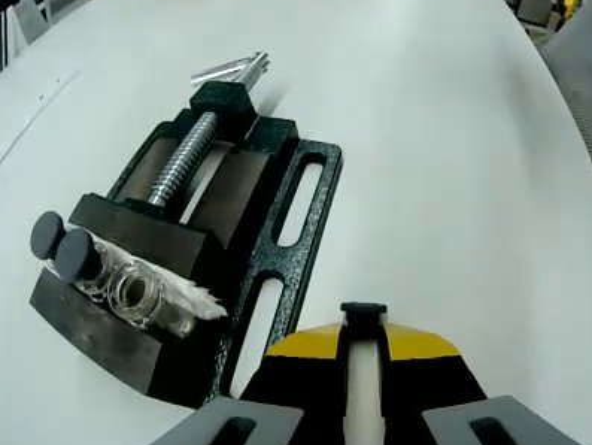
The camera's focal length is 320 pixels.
1. Which is farther from the spot the photo was taken from, point [367, 221] or the small dark rubber stopper at [364, 315]?
Point [367, 221].
2. Depth reading at point [452, 294]?
12.9 centimetres.
3. Which of point [273, 8] and point [234, 167] is at the front, depth-wise?
Point [234, 167].
4. What's the depth to point [337, 211]?
16.2 centimetres.
5. between point [489, 47] and point [221, 112] which is further from camera
Point [489, 47].
